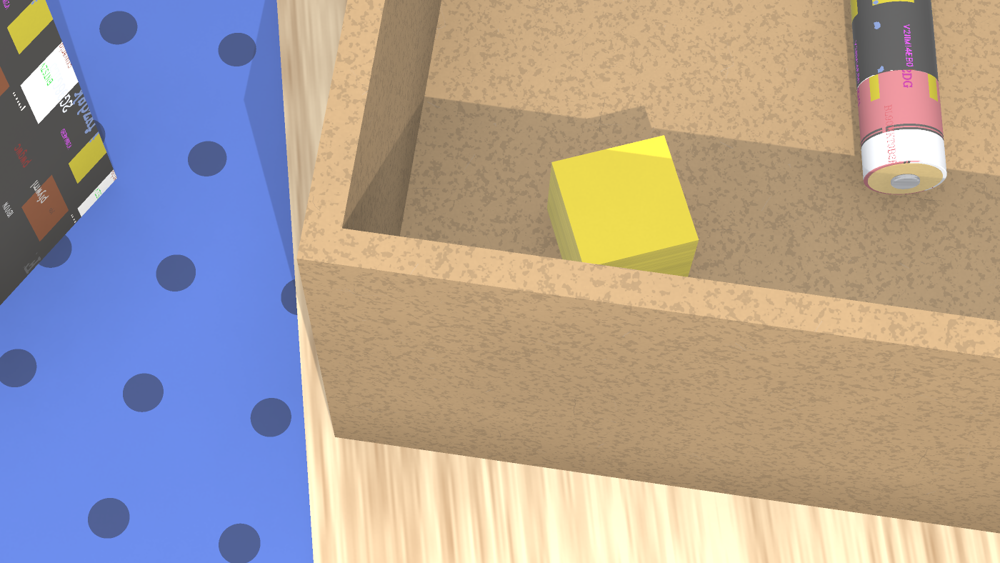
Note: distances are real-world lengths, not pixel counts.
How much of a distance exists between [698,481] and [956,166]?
11.2 centimetres

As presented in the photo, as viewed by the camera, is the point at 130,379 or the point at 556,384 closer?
the point at 556,384

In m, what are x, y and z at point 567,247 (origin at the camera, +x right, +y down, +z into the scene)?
(0.017, -0.008, 0.491)

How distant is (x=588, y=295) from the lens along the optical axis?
1.234ft

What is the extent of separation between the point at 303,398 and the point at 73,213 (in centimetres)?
7.7

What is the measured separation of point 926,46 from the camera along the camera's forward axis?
508 mm

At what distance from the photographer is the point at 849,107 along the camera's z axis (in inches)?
20.54

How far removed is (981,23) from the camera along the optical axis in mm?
532

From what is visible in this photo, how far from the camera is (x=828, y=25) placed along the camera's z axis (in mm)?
531

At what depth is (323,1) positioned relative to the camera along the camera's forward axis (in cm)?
53.4

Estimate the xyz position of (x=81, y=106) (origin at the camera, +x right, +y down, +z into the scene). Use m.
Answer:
(-0.100, -0.042, 0.471)

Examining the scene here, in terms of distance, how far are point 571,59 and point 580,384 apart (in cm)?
13.0

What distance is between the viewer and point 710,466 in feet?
1.532

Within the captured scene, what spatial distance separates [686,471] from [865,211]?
90 millimetres

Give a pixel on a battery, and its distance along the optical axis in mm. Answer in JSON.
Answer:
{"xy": [898, 96], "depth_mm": 500}

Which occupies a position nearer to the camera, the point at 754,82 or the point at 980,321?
the point at 980,321

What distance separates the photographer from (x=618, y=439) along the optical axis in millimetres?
457
